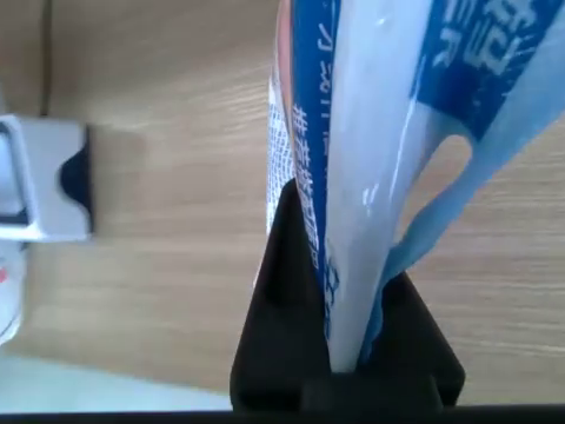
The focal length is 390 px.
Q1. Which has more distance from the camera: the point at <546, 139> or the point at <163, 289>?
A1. point at <163, 289>

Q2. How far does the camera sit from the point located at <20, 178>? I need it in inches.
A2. 12.7

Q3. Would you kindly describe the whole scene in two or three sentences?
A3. A black gripper is close to a plastic package with printed Chinese characters, seen above a wood-grain surface. At the left edge there is a blurry, partly visible device, with a cable near it.

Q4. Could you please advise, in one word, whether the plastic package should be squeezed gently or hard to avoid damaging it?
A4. Gently

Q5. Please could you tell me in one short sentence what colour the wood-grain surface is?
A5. The wood-grain surface is light brown.

